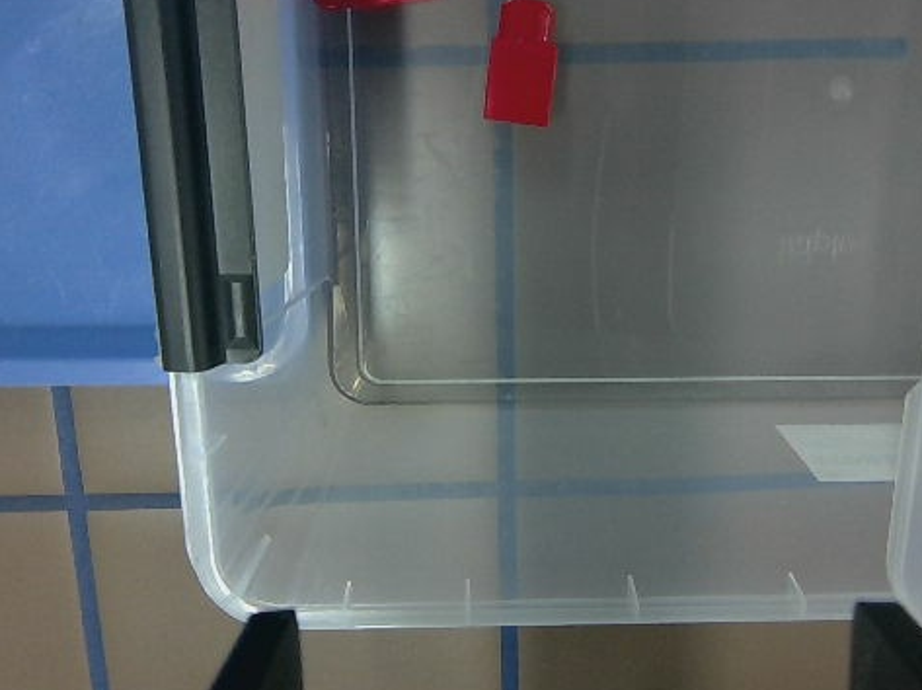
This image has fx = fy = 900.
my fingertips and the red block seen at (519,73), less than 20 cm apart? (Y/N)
N
